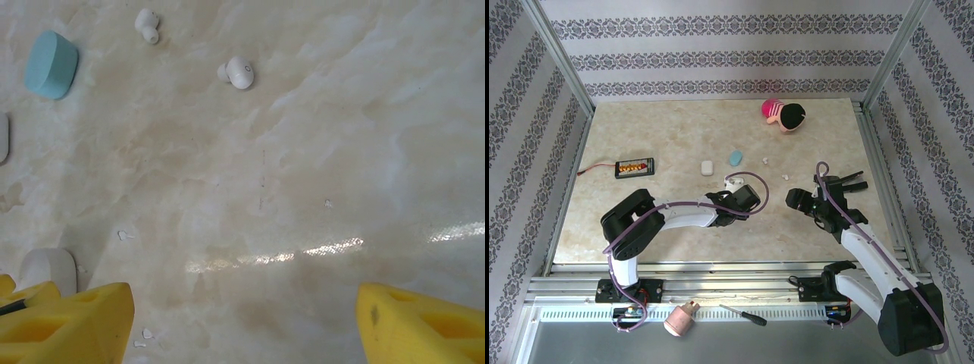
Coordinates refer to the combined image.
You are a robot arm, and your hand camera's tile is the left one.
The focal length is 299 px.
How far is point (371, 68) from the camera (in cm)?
16.7
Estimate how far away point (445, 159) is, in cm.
14.5
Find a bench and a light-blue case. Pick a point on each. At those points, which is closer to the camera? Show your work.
Bench: pixel (325, 159), depth ≈ 17.0 cm
Light-blue case: pixel (51, 64), depth ≈ 25.9 cm
Compare the depths: 17.0 < 25.9
Answer: bench
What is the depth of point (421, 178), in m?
0.148
